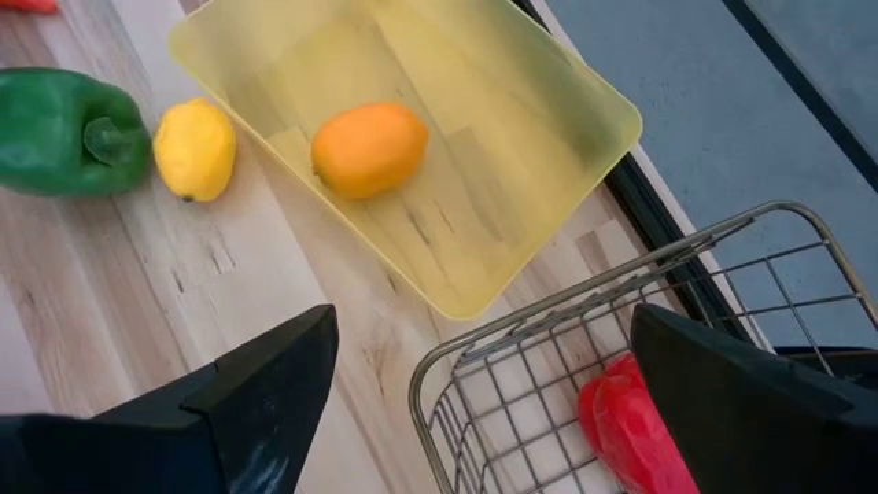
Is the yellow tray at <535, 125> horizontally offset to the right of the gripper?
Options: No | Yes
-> Yes
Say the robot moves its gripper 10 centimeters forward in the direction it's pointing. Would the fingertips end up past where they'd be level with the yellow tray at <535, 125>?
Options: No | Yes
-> No
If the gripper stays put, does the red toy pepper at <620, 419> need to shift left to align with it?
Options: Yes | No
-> Yes
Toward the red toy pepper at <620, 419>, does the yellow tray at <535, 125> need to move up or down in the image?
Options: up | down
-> down
